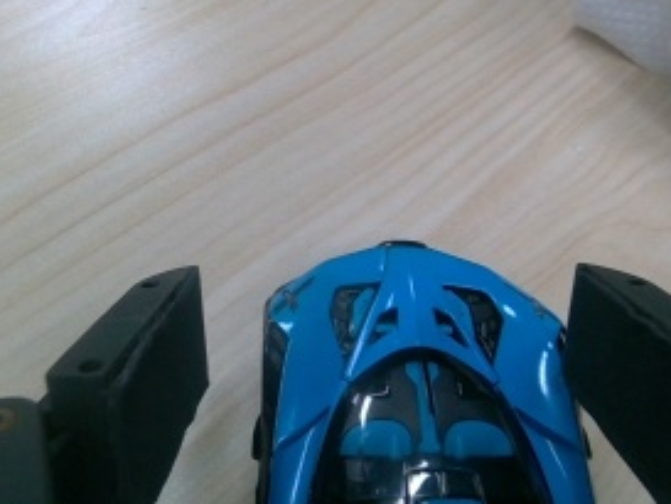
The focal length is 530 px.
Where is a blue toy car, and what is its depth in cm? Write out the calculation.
Pixel: (419, 448)
Edge pixels: (261, 400), (571, 400)
Size in the image = 571 - 261 = 310 px
Actual size ≈ 5.4 cm
Depth = focal length · actual size / size in the image = 530 · 5.4 / 310 = 9.2 cm
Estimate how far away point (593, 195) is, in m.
0.162
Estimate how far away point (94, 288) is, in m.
0.136
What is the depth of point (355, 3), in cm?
19.4
